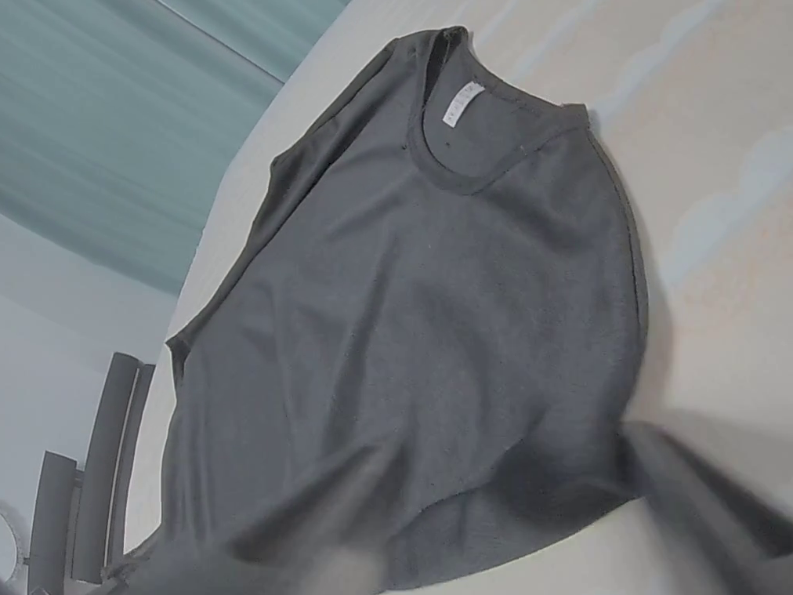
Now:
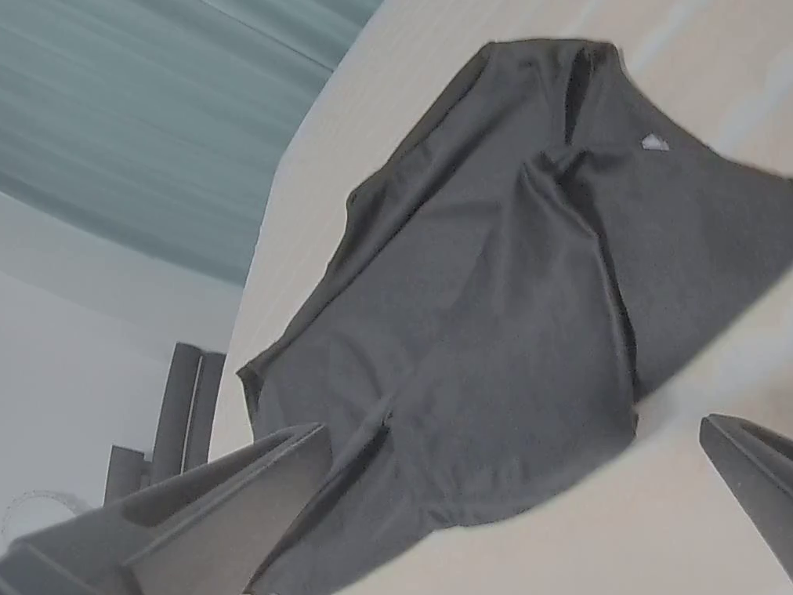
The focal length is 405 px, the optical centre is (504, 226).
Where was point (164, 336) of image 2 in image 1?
[103, 345]
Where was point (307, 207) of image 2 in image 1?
[245, 197]
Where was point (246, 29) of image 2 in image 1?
[204, 39]
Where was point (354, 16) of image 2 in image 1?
[305, 34]
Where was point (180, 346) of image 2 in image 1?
[118, 357]
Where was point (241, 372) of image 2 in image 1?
[170, 342]
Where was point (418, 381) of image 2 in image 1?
[304, 288]
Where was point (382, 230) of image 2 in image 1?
[297, 190]
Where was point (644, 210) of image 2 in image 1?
[457, 129]
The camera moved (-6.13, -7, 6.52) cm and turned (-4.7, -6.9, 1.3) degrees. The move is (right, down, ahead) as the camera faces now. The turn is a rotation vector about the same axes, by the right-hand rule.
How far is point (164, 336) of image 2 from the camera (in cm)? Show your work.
In image 1: (103, 345)
Lens distortion: too large to triangulate
Estimated depth ≈ 182.7 cm
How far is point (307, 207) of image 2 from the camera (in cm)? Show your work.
In image 1: (245, 197)
Lens distortion: too large to triangulate
Estimated depth ≈ 67.2 cm
